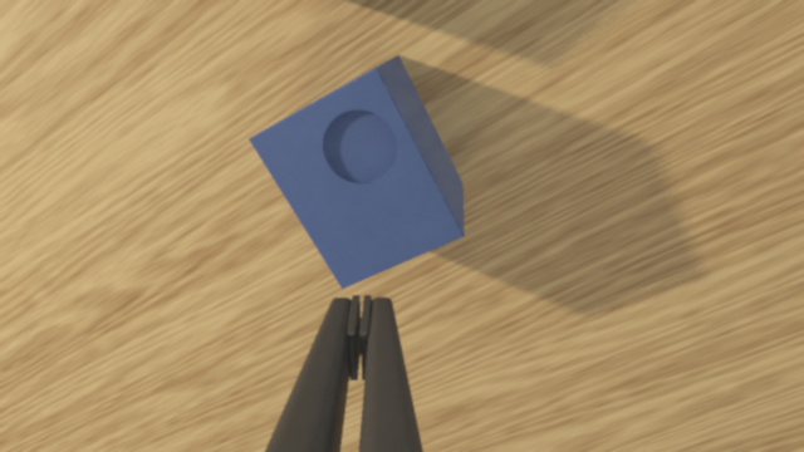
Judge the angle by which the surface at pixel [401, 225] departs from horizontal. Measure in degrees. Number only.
0

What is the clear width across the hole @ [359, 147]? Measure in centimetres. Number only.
2.6

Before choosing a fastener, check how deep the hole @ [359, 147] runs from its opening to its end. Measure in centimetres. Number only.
0.3

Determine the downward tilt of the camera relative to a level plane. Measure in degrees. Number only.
67

